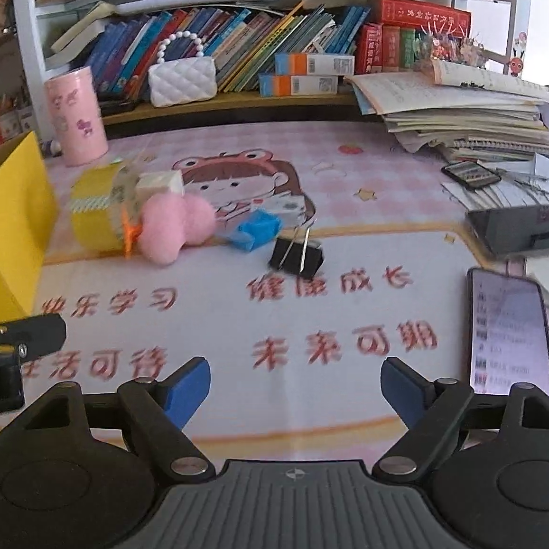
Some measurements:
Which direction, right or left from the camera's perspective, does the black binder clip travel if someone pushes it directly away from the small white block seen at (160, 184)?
right
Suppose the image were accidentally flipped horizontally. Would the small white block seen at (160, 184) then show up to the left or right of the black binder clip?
right
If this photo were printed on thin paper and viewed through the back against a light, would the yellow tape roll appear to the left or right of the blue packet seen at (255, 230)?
right
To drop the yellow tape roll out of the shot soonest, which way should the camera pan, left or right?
right
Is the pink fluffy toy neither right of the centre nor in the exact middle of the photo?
yes
